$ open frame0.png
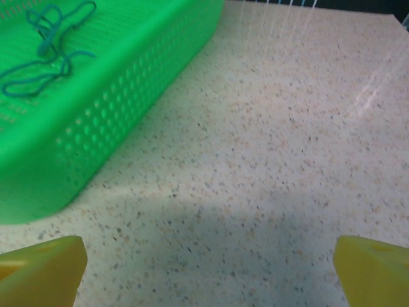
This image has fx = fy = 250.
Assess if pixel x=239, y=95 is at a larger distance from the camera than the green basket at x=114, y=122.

Yes

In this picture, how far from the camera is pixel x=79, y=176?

156 mm

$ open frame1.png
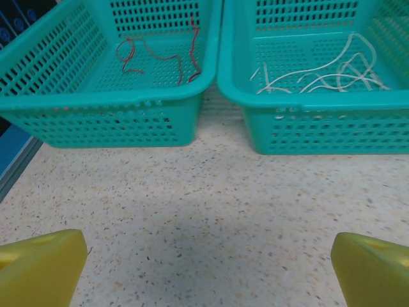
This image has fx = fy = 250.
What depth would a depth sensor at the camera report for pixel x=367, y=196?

237 mm

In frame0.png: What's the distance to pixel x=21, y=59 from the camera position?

252 mm

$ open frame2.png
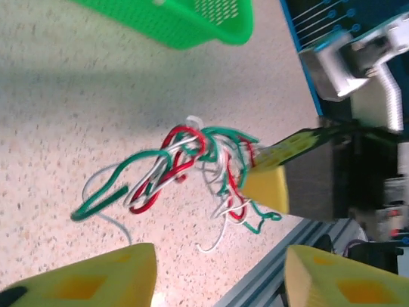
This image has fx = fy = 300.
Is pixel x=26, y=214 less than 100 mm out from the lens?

No

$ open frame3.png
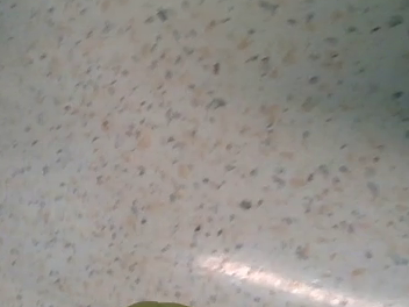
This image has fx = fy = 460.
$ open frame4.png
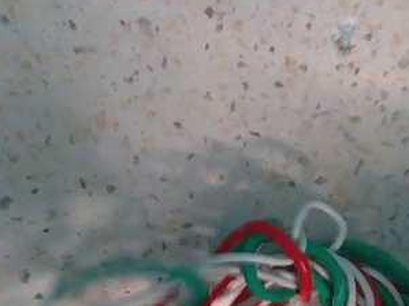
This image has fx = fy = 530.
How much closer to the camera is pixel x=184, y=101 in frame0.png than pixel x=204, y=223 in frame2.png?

134 mm

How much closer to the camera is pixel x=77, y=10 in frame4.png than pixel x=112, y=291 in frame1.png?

76 mm

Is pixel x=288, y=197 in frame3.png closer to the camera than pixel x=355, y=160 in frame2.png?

Yes

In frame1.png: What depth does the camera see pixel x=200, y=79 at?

210 mm

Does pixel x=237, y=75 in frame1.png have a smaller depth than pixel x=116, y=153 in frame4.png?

No

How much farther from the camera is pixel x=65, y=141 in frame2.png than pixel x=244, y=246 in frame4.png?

140 mm

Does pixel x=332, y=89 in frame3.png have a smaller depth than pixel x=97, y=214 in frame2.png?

Yes

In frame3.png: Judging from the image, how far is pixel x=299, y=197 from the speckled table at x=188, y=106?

50 mm

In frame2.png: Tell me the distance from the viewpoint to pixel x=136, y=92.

349 mm

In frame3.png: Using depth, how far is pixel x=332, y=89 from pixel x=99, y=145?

99 mm

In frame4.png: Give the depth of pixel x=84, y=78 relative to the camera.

132 mm

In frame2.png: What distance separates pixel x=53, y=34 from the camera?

296 mm

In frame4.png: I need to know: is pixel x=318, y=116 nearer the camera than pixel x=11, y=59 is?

No

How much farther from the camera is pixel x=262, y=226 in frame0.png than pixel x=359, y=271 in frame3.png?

25 mm

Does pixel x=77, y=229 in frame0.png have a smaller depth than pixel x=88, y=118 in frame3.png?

Yes

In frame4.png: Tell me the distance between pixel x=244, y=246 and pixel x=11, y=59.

72 mm

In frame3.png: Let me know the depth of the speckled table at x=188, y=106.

166 mm

